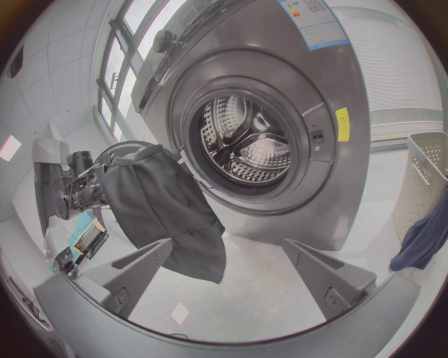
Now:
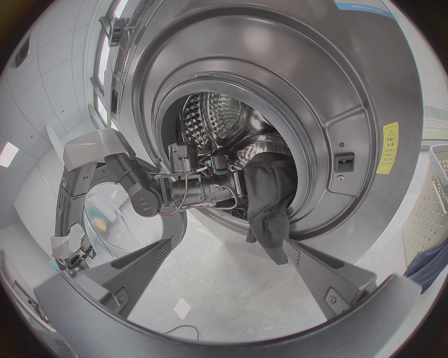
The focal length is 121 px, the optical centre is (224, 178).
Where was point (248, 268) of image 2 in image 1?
[252, 254]
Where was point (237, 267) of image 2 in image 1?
[241, 254]
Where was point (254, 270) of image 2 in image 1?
[257, 255]
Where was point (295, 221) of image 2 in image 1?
[291, 192]
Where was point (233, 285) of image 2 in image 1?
[238, 270]
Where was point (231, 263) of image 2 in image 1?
[235, 251]
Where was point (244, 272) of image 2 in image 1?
[248, 258]
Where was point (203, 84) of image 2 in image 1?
[225, 89]
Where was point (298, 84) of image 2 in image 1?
[282, 91]
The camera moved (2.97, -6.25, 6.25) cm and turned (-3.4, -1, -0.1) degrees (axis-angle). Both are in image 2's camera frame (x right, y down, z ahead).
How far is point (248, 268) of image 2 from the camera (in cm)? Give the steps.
Match in image 1: (252, 254)
Lens distortion: too large to triangulate
Depth by eye ≈ 40.3 cm
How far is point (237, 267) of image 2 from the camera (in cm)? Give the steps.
Match in image 1: (241, 254)
Lens distortion: too large to triangulate
Depth by eye ≈ 42.4 cm
